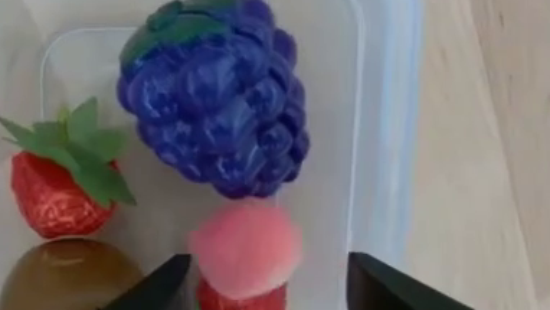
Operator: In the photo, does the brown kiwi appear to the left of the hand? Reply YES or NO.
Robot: YES
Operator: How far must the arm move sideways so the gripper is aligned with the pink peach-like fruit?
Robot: Left by 0.5 cm
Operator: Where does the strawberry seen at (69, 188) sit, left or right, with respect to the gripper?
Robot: Left
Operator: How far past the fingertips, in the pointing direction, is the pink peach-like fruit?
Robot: 1.5 cm
